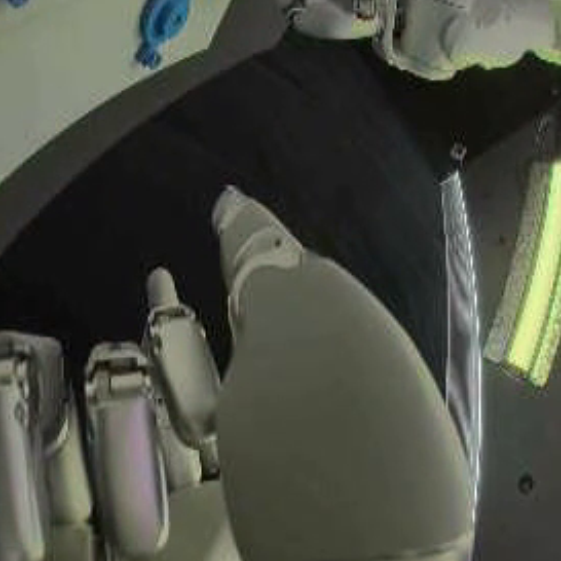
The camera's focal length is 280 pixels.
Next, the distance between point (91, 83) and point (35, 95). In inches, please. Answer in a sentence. Point (91, 83) and point (35, 95) are 2.6 inches apart.
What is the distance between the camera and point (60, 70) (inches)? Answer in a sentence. The distance from the camera to point (60, 70) is 5.8 inches.
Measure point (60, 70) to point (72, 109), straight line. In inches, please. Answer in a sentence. The real-world distance between point (60, 70) and point (72, 109) is approximately 1.9 inches.
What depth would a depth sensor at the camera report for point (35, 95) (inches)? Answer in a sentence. Looking through the camera, point (35, 95) is about 5.4 inches away.
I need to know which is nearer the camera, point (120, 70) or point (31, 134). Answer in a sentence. Weighing point (120, 70) against point (31, 134) for camera distance, the nearer is point (31, 134).
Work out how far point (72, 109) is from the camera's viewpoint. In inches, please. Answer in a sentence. The estimated depth of point (72, 109) from the camera is 7.6 inches.
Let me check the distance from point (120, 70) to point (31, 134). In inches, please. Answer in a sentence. Between point (120, 70) and point (31, 134), the distance is 4.1 inches.
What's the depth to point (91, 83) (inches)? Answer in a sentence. The camera is separated from point (91, 83) by 7.6 inches.
